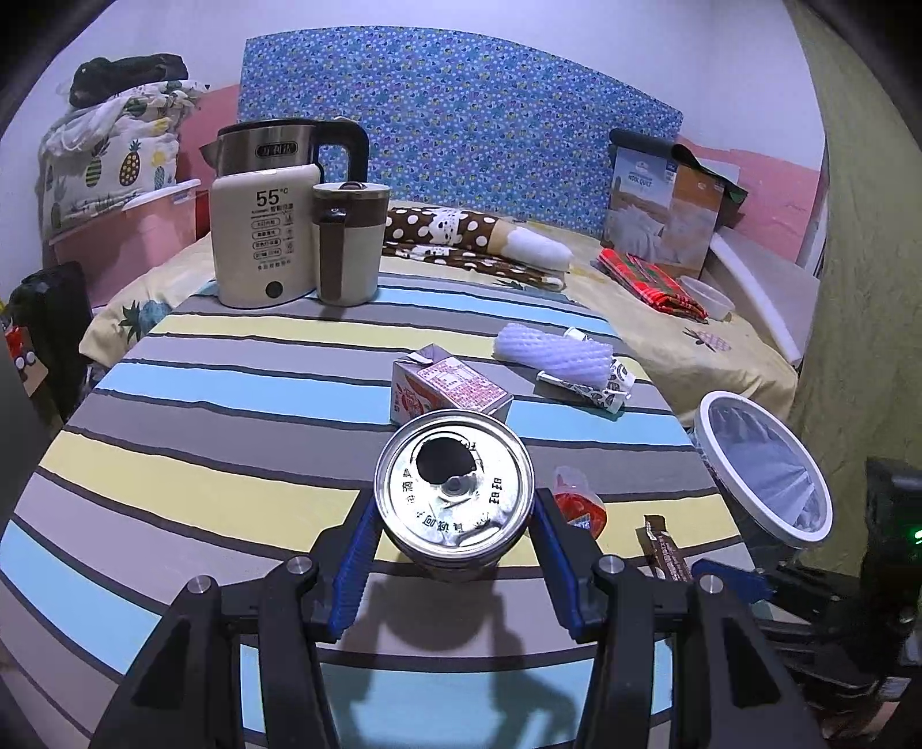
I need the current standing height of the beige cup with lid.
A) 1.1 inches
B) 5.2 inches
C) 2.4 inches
B

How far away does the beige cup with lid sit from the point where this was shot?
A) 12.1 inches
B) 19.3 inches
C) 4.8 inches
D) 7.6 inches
A

